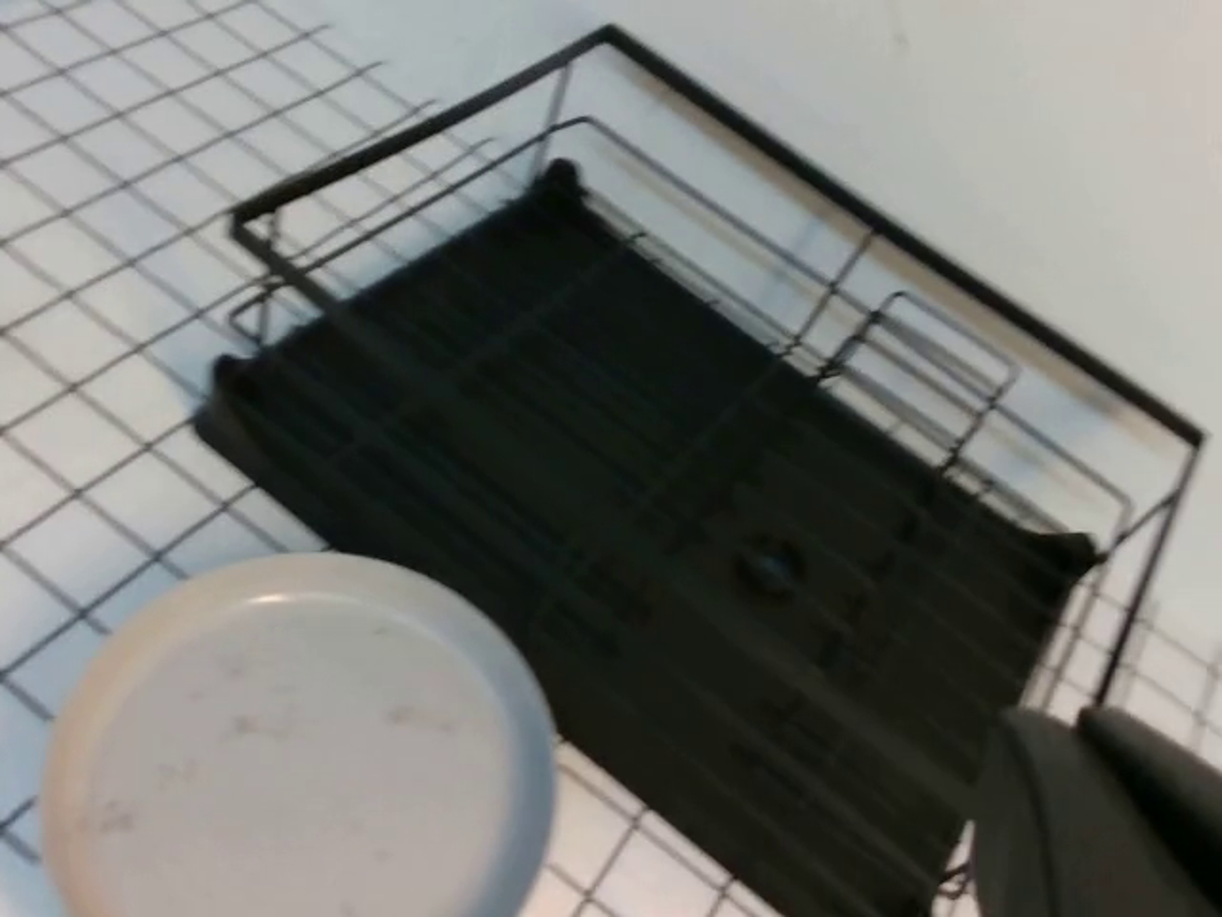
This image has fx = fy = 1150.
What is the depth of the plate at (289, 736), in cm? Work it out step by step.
Physical size: about 19.4 cm
Edges: (52, 734), (554, 734)
Size in pixels = 554 - 52 = 502 px
Distance from the camera = focal length * physical size / size in pixels = 1150 * 19.4 / 502 = 44.4 cm
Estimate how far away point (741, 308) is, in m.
0.771
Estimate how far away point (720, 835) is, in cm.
51.4
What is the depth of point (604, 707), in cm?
53.6
